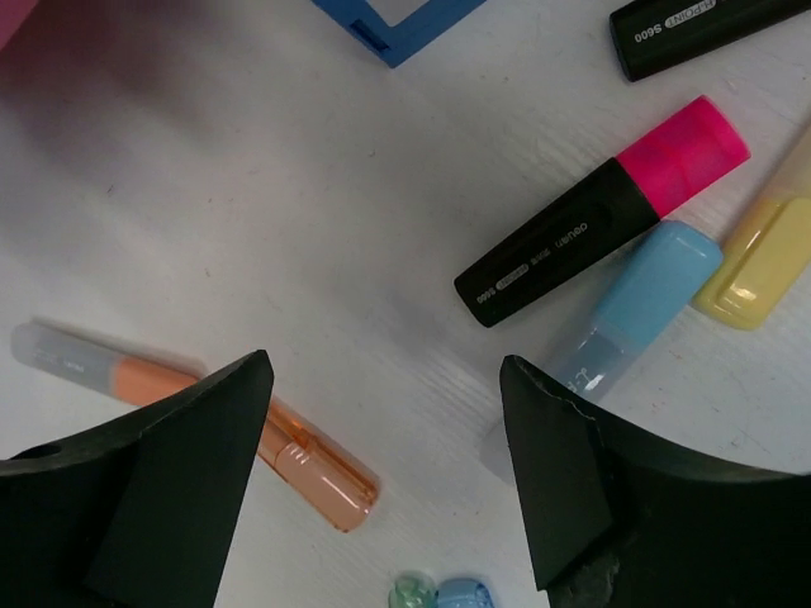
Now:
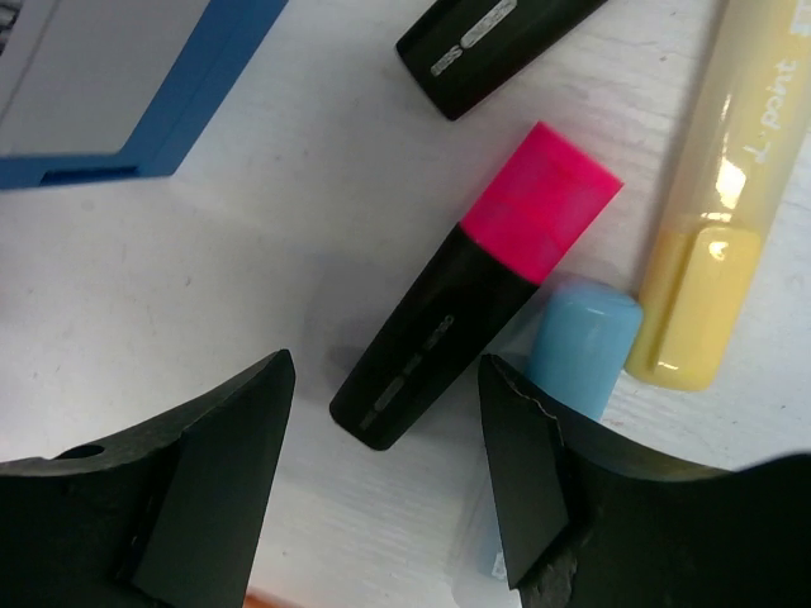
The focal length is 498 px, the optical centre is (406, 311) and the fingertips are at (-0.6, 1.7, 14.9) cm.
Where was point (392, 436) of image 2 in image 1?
[503, 312]
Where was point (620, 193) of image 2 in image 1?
[747, 161]
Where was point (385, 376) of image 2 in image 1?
[515, 262]
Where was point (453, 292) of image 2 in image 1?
[593, 206]
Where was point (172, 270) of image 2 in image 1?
[364, 142]
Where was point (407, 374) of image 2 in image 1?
[533, 263]
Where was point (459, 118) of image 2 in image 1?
[638, 81]
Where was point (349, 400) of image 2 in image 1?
[475, 277]
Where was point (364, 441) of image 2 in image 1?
[475, 315]
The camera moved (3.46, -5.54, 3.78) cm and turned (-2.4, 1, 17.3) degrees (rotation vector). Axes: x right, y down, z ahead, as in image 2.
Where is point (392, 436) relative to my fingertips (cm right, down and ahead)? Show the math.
Match in image 1: (503, 312)
Lens distortion: small
Corrected for the turn = (503, 312) rotated by (2.4, -1, -17.3) degrees = (487, 264)
Shift in y = 264 − 436 = -172 px
Pixels from centre = 264 − 311 = -47 px
Depth = (focal length × move down − pixels from centre × move ahead) / shift = (498 × (-5.54) − (-47) × 3.78) / (-172) = (-2758.92 − (-177.66)) / (-172) = -2581.26 / (-172) = 15.0 cm
Right of the camera = (x − centre x) × depth / focal length = (392 − 406) × 15.0 / 498 = -0.4 cm
Down from the camera = (y − centre y) × depth / focal length = (436 − 311) × 15.0 / 498 = 3.8 cm
From the fingertips = (right, down, depth) − fingertips = (-0.4, 3.8, 15.0) − (-0.6, 1.7, 14.9) = (0.2, 2.1, 0.1) cm
Is that point where the fingertips would close? maybe
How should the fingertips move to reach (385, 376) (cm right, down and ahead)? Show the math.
Match in image 1: (515, 262)
Lens distortion: small
Corrected for the turn = (515, 262) rotated by (2.4, -1, -17.3) degrees = (484, 212)
Shift in y = 212 − 376 = -164 px
Pixels from centre = 212 − 311 = -99 px
Depth = (focal length × move down − pixels from centre × move ahead) / shift = (498 × (-5.54) − (-99) × 3.78) / (-164) = (-2758.92 − (-374.22)) / (-164) = -2384.7 / (-164) = 14.5 cm
Right of the camera = (x − centre x) × depth / focal length = (385 − 406) × 14.5 / 498 = -0.6 cm
Down from the camera = (y − centre y) × depth / focal length = (376 − 311) × 14.5 / 498 = 1.9 cm
From the fingertips = (right, down, depth) − fingertips = (-0.6, 1.9, 14.5) − (-0.6, 1.7, 14.9) = (0.0, 0.2, -0.4) cm
Is that point where the fingertips would close? yes
